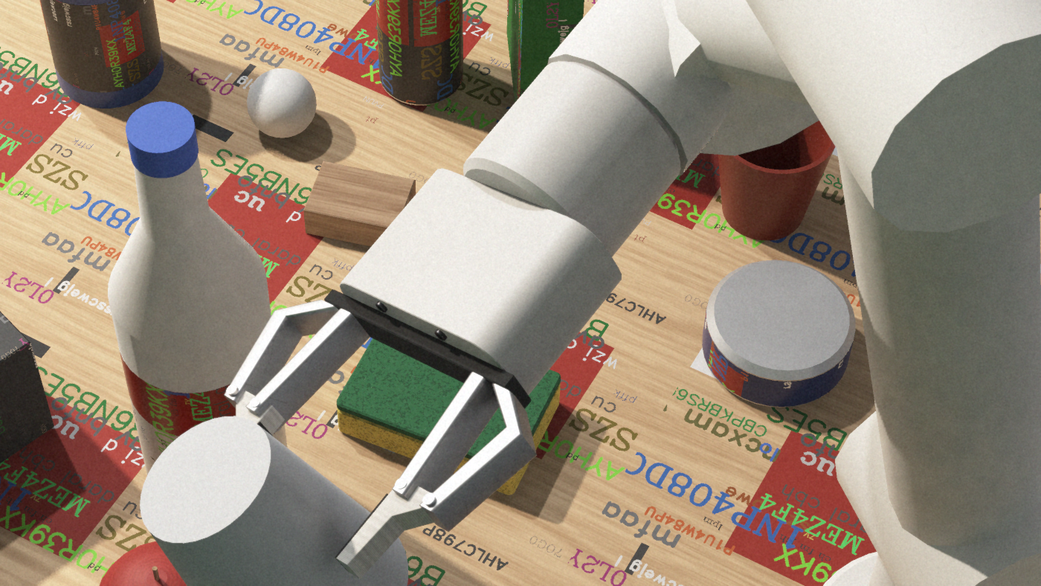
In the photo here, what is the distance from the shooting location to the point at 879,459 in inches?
38.42

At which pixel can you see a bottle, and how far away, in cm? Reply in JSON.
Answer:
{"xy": [181, 288], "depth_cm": 98.9}

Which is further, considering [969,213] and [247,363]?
[247,363]

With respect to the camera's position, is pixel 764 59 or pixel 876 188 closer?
pixel 876 188

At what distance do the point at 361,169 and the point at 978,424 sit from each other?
1.764 ft

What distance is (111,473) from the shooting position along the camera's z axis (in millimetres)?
1182

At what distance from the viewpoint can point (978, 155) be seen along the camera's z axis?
2.178 ft

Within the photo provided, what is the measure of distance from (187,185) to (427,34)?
1.216 feet

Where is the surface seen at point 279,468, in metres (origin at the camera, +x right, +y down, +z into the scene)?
(-0.083, 0.061, 0.738)

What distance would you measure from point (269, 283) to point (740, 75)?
539 mm

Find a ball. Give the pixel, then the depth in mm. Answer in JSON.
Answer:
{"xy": [281, 102], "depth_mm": 1299}

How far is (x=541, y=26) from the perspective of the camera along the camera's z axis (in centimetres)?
125.8

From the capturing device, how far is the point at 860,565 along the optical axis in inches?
43.97

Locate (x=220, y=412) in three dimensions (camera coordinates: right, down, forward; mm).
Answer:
(-148, 59, 1052)

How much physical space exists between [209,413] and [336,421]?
6.45 inches

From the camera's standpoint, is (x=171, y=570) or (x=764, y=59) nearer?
(x=764, y=59)

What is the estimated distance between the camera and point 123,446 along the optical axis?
119.3 cm

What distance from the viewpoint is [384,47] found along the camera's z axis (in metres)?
1.318

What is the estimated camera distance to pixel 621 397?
4.002ft
